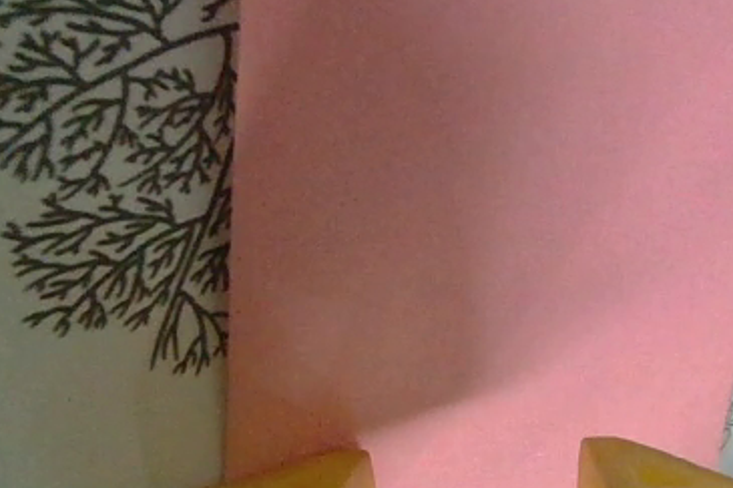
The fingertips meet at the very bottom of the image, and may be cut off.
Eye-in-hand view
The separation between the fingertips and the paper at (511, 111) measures 4 centimeters.
